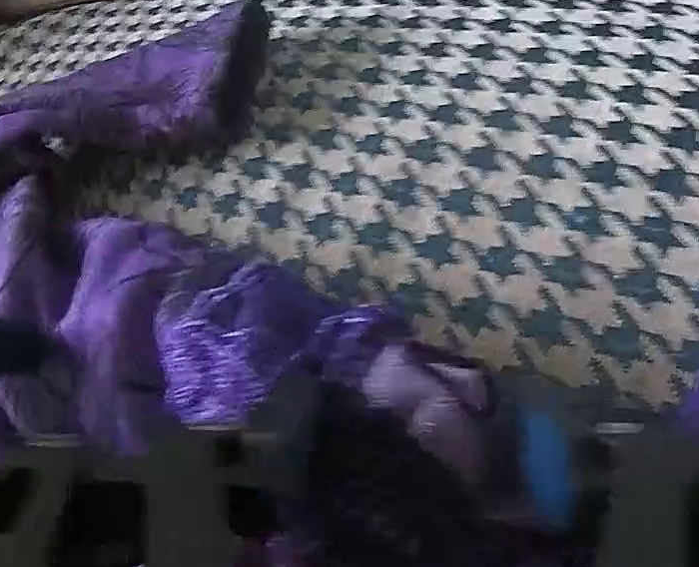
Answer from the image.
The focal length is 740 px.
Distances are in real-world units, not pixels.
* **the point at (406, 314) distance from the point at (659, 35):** 0.17 m
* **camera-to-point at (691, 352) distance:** 0.20 m
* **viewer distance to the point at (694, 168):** 0.24 m
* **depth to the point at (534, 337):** 0.23 m
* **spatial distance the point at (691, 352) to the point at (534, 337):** 0.05 m
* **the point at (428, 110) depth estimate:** 0.31 m
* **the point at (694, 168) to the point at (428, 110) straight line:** 0.12 m
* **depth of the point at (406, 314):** 0.25 m
